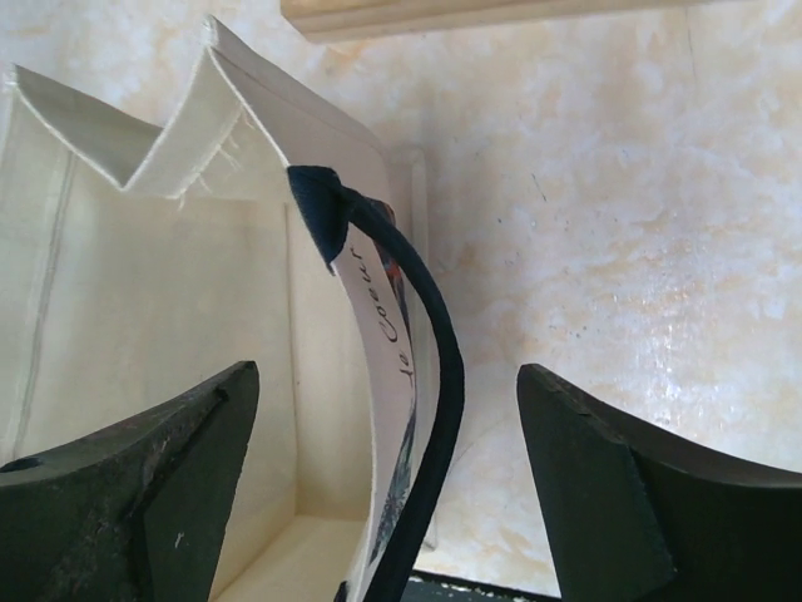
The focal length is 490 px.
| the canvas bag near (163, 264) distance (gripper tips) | 0.225 m. |
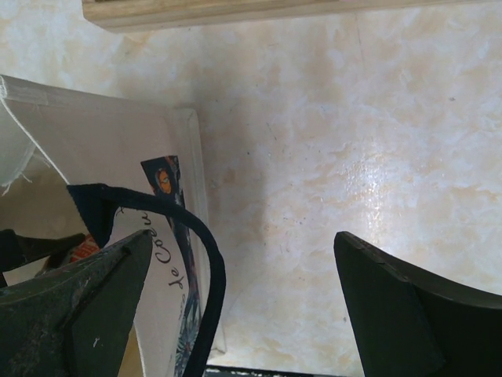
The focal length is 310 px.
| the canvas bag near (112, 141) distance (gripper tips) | 0.148 m. |
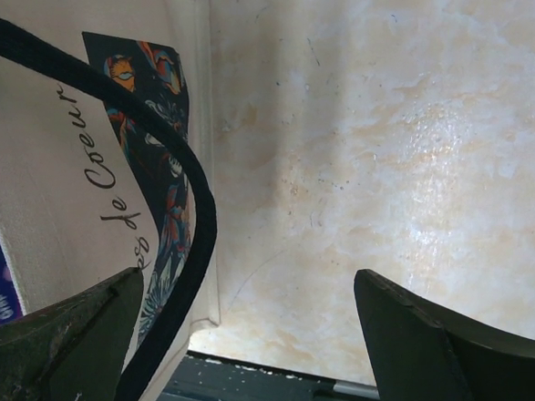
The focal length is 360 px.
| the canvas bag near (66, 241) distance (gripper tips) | 0.073 m. |
